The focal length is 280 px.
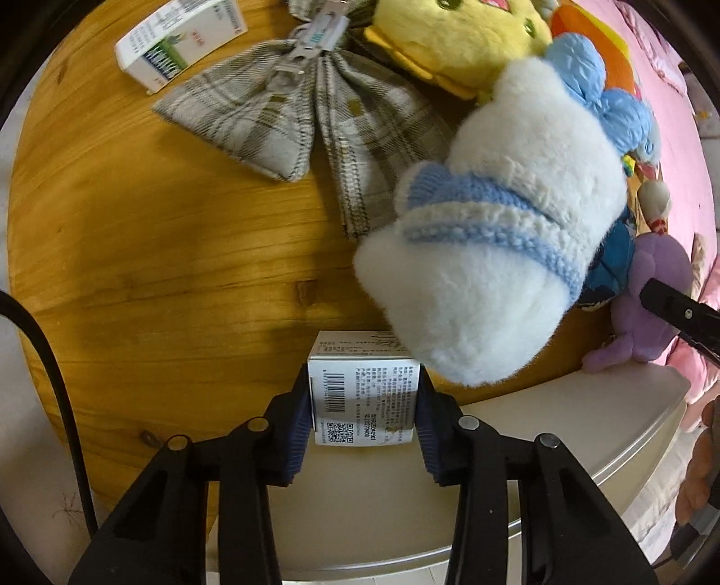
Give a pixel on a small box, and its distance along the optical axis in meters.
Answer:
(363, 396), 0.098 meters

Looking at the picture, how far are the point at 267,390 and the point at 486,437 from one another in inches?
4.30

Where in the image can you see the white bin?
(592, 416)

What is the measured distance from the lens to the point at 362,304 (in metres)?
0.13

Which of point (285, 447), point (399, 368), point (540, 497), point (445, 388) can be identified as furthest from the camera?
point (445, 388)

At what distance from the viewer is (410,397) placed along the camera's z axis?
0.324 feet

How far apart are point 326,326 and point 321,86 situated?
0.11m

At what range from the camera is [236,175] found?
112 mm

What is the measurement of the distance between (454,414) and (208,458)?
0.08m

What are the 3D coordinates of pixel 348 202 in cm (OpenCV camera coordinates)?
(-0.5, -4.2, 11.2)

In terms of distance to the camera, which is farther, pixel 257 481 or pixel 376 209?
pixel 376 209

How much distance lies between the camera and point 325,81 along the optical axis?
9.3 centimetres

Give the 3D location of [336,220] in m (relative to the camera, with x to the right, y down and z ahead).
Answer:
(-0.011, -0.037, 0.122)

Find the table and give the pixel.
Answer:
(135, 270)

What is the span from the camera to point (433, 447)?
7.3 cm

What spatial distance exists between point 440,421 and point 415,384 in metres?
0.02

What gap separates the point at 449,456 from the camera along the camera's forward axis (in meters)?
0.06

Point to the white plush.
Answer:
(494,270)

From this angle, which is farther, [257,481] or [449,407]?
[449,407]

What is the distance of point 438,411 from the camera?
3.26 inches

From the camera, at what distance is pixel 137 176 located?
10.2 centimetres
